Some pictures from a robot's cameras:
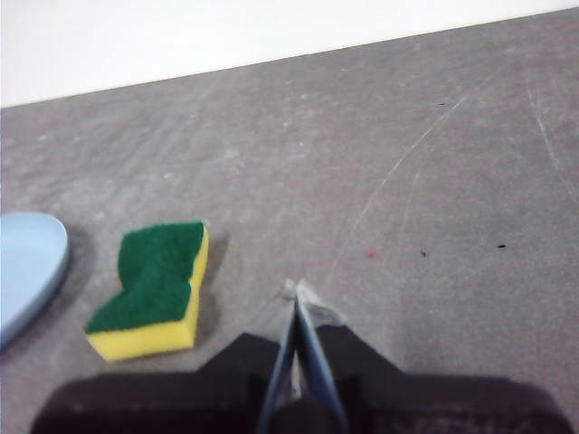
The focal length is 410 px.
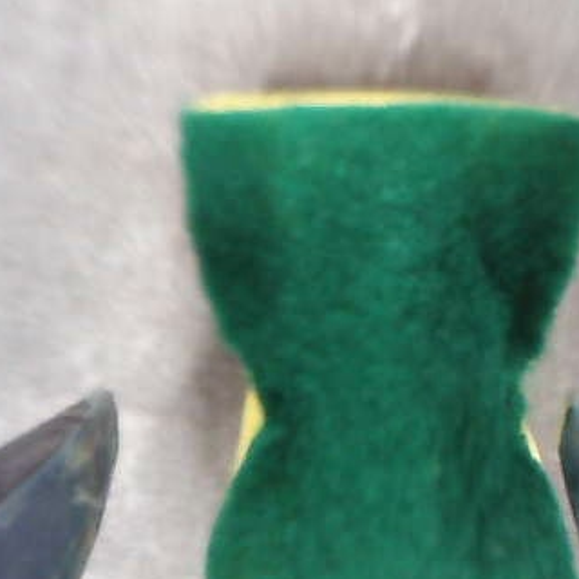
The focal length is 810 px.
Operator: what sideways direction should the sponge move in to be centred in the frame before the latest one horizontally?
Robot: Right
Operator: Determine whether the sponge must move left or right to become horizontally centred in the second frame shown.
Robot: Left
